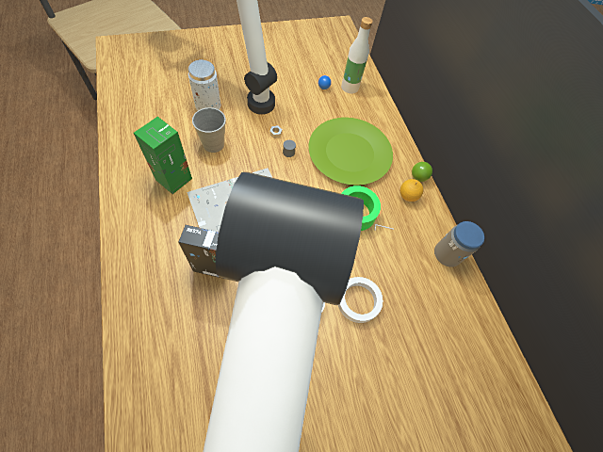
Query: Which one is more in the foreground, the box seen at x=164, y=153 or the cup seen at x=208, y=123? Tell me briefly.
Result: Looks like the box.
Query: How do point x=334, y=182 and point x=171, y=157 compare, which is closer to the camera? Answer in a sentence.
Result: Point x=171, y=157 is nearer.
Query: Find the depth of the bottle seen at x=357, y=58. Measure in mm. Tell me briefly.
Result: Roughly 1075 mm from the viewpoint.
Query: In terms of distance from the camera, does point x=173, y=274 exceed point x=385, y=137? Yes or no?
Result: no
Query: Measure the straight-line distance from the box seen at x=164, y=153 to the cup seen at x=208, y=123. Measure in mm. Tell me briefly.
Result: approx 229 mm
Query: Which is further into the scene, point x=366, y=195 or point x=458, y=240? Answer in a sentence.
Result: That would be point x=366, y=195.
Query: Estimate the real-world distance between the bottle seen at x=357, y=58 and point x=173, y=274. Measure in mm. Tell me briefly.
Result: About 803 mm.
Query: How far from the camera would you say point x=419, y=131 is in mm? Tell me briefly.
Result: Looks like 1331 mm.
